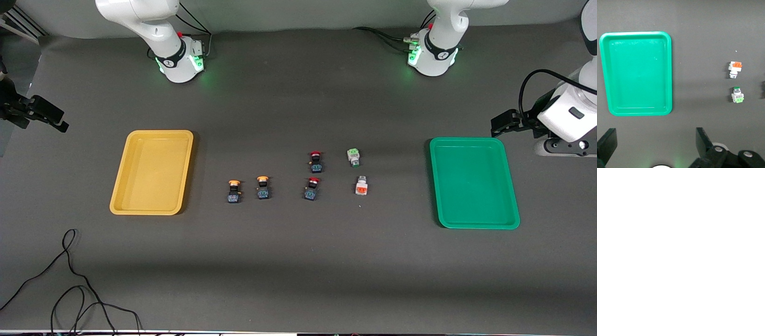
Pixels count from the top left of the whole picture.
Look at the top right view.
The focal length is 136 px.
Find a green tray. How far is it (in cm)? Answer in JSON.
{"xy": [638, 73], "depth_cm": 54.9}
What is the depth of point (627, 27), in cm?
50.3
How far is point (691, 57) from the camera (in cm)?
53.3
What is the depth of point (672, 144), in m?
0.640
